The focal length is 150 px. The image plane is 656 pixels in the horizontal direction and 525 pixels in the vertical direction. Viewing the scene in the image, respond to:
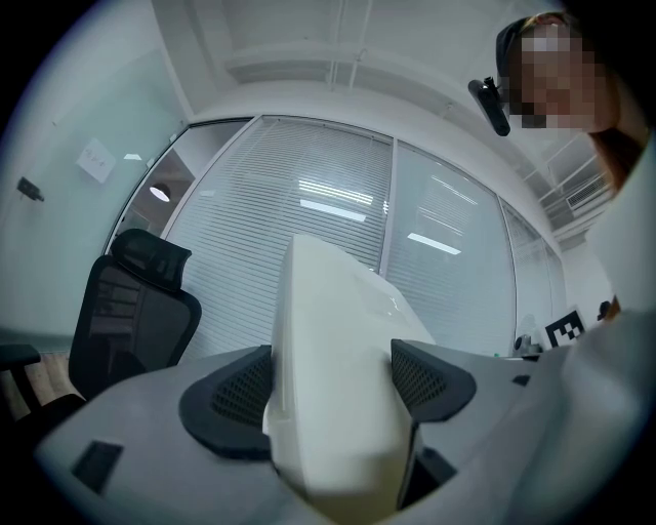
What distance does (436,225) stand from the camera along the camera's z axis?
2.299 feet

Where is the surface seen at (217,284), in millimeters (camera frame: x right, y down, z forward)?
(-448, 82, 535)

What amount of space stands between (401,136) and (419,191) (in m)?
0.504

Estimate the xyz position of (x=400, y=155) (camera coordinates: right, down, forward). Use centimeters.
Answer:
(45.5, -70.7, 83.0)

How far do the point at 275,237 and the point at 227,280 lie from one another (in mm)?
262

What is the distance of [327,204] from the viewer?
68.7 cm

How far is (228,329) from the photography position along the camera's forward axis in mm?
494

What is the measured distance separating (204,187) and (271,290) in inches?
27.63

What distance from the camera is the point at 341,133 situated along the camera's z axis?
878mm

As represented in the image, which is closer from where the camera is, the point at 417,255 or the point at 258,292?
the point at 258,292

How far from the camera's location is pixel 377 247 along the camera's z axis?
64.4 cm

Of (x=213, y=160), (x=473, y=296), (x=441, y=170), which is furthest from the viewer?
(x=441, y=170)

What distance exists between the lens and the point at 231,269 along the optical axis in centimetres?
55.8

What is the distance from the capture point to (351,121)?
85.7cm

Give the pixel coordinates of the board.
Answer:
(329, 337)

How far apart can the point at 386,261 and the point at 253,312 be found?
55.7cm

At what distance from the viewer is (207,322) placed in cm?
48.9
